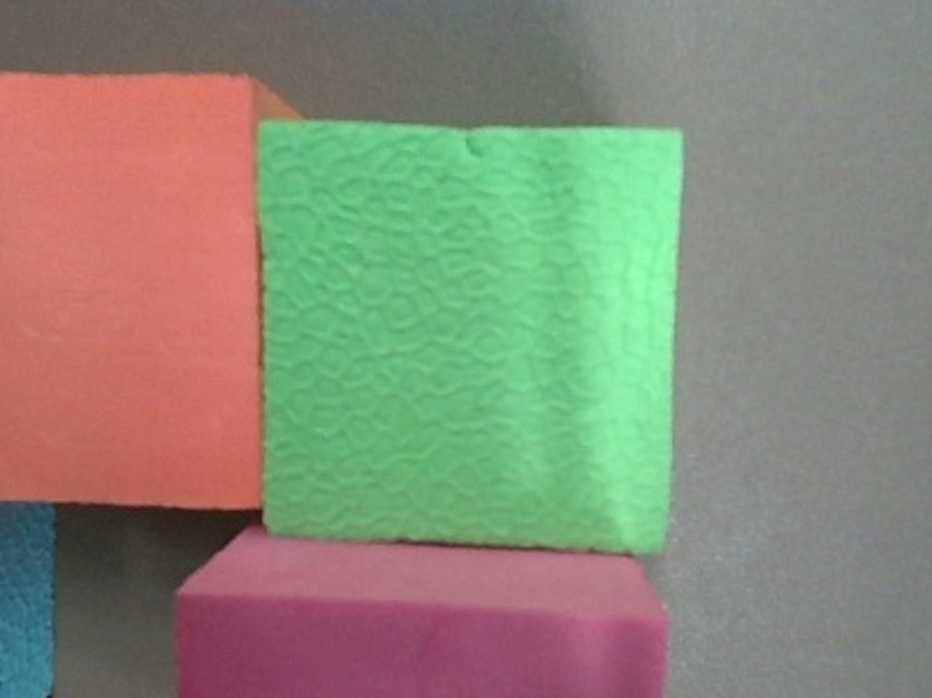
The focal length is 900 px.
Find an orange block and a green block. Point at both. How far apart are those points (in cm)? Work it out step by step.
Orange block: pixel (54, 228), depth ≈ 12.5 cm
Green block: pixel (471, 281), depth ≈ 12.5 cm
Difference in the image plane ≈ 5.9 cm
Depth difference = 12.5 - 12.5 = 0.0 cm
Straight-line distance = sqrt(difference in the image plane^2 + depth difference^2) = sqrt(5.9^2 + 0.0^2) = 5.9 cm
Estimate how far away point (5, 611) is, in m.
0.177
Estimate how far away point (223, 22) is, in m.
0.177
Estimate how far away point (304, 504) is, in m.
0.131
